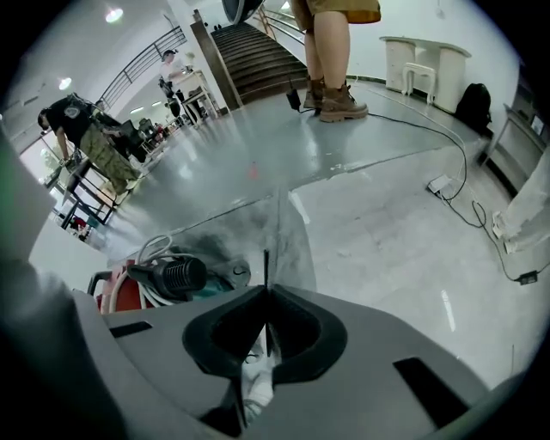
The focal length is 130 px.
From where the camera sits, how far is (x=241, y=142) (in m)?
0.559

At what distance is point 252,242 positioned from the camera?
1.340 feet

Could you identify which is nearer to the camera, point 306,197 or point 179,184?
point 306,197

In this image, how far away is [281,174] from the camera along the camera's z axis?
0.343 meters

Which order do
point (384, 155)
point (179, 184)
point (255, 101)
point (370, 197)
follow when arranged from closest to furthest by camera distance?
point (384, 155), point (370, 197), point (179, 184), point (255, 101)

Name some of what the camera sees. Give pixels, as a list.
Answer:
- vacuum cleaner (129, 289)
- power strip (441, 184)
- white bench (420, 68)

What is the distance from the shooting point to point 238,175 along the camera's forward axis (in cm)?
39.8

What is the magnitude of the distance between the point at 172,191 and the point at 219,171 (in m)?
0.284

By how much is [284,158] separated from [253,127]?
457 mm

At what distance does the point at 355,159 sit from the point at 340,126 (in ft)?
0.815

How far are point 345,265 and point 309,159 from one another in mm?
361

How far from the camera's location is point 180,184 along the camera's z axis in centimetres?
52.3

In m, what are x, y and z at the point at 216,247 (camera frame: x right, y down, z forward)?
(-0.190, 0.087, 0.405)

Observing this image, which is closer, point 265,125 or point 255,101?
point 265,125

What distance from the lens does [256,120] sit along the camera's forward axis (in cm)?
72.1

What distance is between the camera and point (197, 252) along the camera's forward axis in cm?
41.4

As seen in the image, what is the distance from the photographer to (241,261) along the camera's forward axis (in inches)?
18.13

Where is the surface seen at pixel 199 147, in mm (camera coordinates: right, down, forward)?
(-512, -511, 761)
